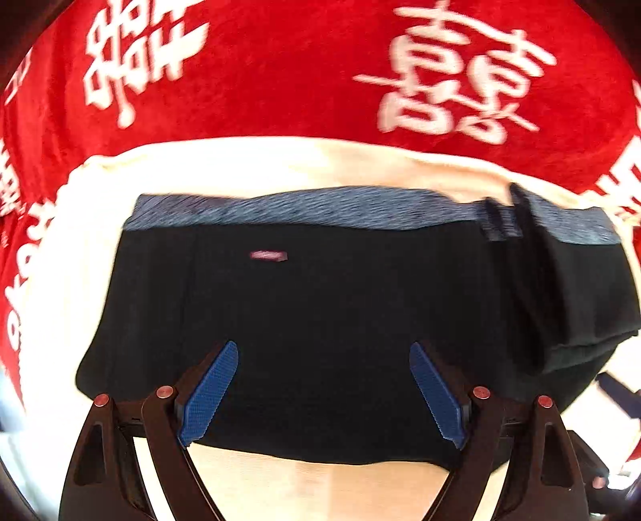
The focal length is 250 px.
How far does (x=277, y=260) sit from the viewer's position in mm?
182

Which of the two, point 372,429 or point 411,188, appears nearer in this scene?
point 372,429

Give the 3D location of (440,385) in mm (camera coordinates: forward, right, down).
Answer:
(76, 43, 40)

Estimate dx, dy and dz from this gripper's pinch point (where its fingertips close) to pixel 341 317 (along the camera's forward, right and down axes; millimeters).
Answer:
(36, 13, -6)

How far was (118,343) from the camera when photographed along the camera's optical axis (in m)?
0.155

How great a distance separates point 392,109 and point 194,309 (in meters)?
0.221

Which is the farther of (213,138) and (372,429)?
(213,138)

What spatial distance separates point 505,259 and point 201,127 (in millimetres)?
308

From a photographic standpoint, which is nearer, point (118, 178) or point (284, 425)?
point (284, 425)

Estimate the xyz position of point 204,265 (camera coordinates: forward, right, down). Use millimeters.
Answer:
(181, -93, -7)

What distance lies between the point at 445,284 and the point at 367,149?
12.6 centimetres

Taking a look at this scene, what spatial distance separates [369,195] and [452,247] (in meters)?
0.081

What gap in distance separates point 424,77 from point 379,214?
122 millimetres

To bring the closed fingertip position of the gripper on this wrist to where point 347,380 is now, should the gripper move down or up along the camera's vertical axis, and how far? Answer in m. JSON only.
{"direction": "down", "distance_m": 0.033}

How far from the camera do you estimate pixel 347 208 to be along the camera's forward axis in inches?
7.61

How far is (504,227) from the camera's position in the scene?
18.2 cm

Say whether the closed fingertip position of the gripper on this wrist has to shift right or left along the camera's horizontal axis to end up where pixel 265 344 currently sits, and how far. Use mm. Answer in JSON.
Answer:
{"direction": "left", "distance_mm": 38}

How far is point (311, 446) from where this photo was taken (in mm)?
135

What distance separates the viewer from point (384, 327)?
0.535ft

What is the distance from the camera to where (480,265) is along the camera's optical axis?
0.175 m

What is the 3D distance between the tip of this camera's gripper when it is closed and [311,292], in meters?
0.049

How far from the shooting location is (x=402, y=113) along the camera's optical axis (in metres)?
0.163

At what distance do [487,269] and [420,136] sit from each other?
12.5cm

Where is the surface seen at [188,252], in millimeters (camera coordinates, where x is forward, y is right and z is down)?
(186, -112, -19)

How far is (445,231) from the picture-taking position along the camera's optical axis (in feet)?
0.613
